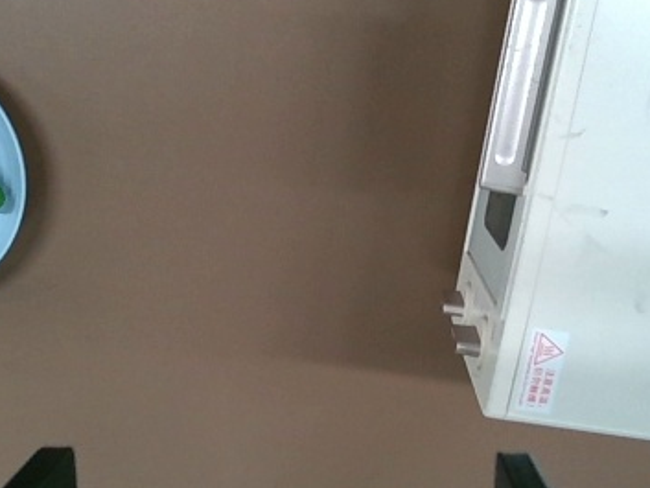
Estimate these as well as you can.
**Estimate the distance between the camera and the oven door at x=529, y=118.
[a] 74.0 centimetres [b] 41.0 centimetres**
[b] 41.0 centimetres

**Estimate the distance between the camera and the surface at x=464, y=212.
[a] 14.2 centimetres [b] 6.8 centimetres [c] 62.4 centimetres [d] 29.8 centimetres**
[c] 62.4 centimetres

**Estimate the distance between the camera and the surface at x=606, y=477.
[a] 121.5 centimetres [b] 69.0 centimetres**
[b] 69.0 centimetres

